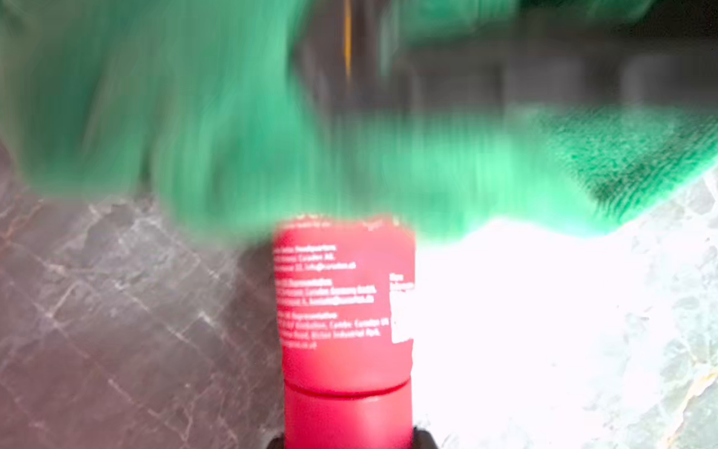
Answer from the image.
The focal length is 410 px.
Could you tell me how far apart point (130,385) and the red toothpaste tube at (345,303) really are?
approx 65 mm
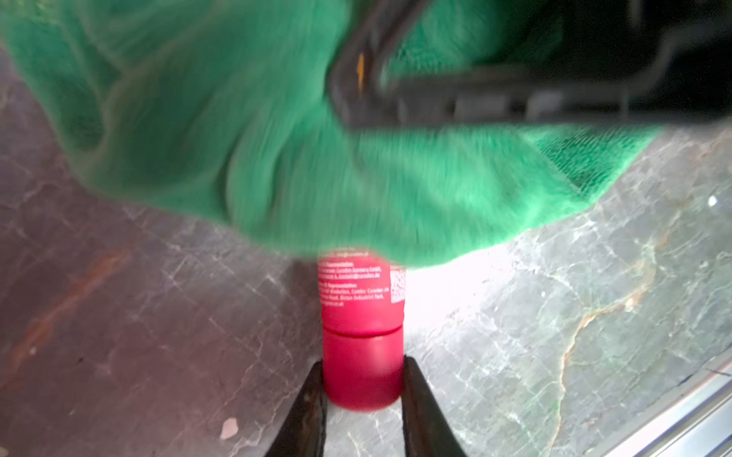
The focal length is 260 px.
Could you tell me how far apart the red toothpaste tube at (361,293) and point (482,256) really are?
approx 68 mm
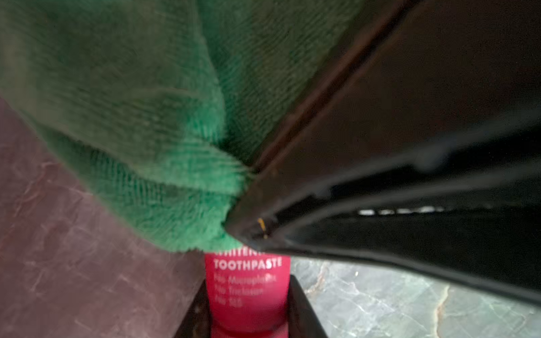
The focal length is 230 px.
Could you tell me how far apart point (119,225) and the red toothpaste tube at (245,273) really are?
approx 57 mm
